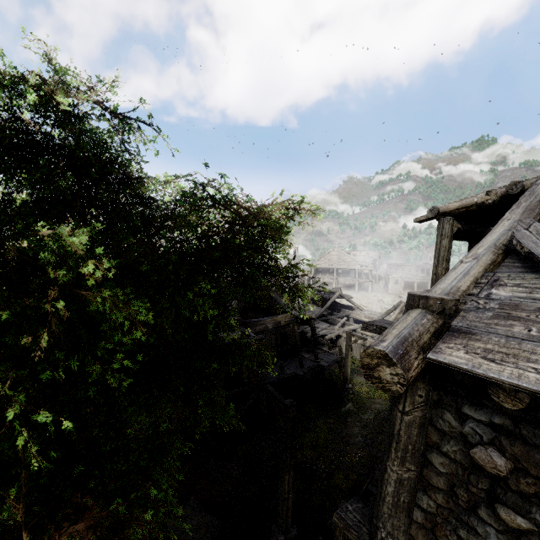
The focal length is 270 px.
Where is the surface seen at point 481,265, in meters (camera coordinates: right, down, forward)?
(2.94, -0.06, 3.76)

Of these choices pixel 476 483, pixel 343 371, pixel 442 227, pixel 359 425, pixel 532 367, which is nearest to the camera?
pixel 532 367

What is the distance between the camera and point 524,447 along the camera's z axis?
2531 millimetres

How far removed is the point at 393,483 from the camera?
132 inches

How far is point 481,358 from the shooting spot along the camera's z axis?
2.48 m

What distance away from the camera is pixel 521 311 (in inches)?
110

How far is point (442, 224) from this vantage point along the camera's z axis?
7.73 metres

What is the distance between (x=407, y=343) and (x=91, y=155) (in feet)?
18.8

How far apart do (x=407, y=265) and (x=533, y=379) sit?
82.0 m

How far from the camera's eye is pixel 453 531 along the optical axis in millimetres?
2922

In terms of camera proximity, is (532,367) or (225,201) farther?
(225,201)

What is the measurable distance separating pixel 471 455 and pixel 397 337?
4.54 feet

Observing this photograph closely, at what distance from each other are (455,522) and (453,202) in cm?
724

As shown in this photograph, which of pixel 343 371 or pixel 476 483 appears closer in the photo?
pixel 476 483

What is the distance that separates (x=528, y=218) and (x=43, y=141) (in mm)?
10357

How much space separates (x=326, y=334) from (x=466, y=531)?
2673 cm

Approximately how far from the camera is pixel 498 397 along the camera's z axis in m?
2.41

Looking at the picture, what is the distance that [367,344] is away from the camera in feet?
85.1

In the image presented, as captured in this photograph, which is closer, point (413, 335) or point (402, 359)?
point (402, 359)

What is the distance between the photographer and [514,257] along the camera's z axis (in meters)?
3.73

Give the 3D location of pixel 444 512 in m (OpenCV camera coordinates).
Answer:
(1.94, 2.70, 3.01)

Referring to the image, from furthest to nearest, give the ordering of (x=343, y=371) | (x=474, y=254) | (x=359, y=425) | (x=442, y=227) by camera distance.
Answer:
(x=343, y=371)
(x=359, y=425)
(x=442, y=227)
(x=474, y=254)

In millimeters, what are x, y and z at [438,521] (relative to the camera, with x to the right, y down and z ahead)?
(1897, 2839, 3043)
